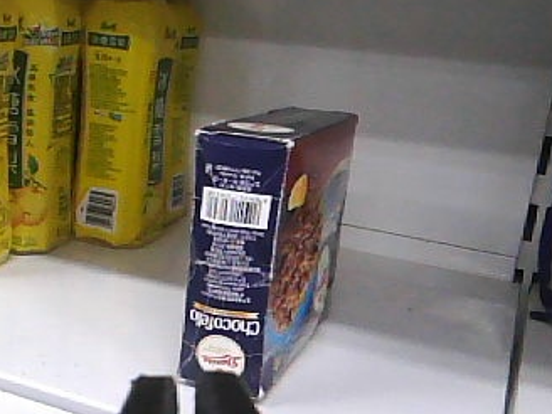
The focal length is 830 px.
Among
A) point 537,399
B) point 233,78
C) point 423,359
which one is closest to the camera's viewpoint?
point 537,399

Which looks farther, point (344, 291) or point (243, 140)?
point (344, 291)

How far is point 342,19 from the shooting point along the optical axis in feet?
2.078

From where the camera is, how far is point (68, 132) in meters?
0.558

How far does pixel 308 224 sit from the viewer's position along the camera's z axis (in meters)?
0.409

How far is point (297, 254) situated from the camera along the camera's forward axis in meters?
0.399

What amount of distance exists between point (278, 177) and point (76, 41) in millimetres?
251

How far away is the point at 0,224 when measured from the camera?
507 millimetres

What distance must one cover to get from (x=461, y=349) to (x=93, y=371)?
214mm

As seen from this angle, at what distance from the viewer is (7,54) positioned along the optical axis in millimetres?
486

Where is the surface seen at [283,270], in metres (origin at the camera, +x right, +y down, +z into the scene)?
(0.003, 0.029, 0.381)

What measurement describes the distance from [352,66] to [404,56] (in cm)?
3.9

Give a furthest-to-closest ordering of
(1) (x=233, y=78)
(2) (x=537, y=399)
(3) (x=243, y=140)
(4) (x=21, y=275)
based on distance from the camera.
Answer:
(1) (x=233, y=78), (4) (x=21, y=275), (2) (x=537, y=399), (3) (x=243, y=140)

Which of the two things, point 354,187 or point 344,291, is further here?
point 354,187

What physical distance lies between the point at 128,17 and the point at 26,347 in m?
0.248

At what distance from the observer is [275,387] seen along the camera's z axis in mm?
400

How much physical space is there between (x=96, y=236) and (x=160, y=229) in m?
0.058

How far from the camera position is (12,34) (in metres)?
0.489

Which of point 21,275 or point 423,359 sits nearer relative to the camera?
point 423,359

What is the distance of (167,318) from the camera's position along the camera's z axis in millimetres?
468

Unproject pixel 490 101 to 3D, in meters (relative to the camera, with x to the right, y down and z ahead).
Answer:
(0.150, -0.074, 0.614)

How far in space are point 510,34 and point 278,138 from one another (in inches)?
12.07

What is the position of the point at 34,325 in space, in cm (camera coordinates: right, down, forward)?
(-13.0, 6.4, 43.5)
